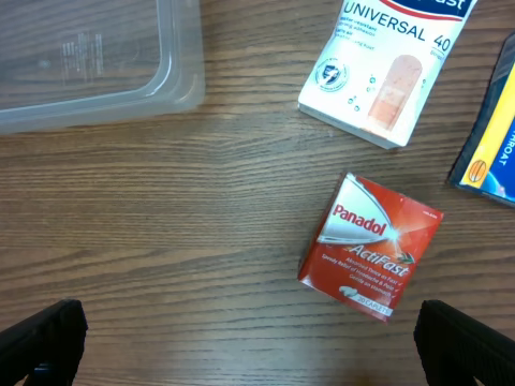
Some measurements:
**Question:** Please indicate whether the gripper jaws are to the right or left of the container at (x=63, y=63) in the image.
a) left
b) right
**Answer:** b

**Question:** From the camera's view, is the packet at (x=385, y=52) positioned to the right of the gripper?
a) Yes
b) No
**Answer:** a

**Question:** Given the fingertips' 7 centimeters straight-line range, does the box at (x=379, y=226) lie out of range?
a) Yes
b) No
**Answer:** a

